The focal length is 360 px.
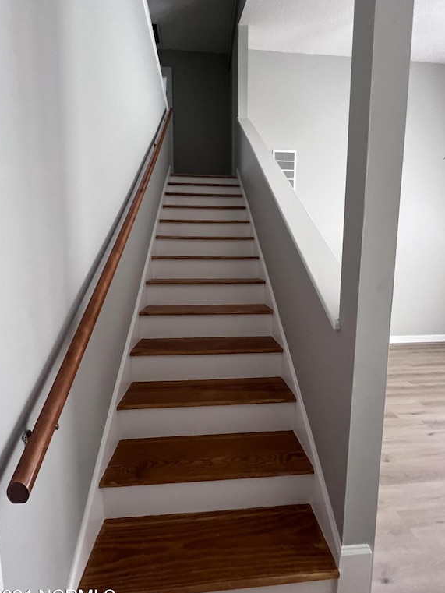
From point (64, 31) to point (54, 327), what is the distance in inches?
33.8

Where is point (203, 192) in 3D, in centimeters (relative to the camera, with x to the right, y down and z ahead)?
(-19, -108, 367)

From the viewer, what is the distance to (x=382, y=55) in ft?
3.40

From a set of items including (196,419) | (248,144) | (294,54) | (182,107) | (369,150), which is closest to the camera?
(369,150)

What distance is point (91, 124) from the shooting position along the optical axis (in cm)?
128

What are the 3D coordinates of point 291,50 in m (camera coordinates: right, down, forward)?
(0.78, -2.79, 4.02)

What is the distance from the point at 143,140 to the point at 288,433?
6.53ft

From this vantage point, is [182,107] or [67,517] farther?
[182,107]

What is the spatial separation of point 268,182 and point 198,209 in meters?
1.02

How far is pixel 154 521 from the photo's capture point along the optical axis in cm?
142

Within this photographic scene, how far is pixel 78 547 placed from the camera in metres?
1.17

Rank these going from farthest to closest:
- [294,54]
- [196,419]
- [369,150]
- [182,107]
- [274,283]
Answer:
[182,107], [294,54], [274,283], [196,419], [369,150]

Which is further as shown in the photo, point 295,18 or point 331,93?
point 331,93

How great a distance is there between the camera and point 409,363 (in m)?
3.81

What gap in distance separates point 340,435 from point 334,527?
35 centimetres

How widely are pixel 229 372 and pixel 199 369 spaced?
0.54ft

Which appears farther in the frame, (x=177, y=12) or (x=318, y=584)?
(x=177, y=12)

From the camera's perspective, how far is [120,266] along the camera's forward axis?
5.72ft

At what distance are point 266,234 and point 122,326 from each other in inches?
46.4

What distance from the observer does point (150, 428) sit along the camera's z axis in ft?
5.50

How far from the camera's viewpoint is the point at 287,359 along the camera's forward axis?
188cm

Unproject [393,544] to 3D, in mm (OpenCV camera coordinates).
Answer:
(762, 1101, 1584)

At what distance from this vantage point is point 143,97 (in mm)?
2286
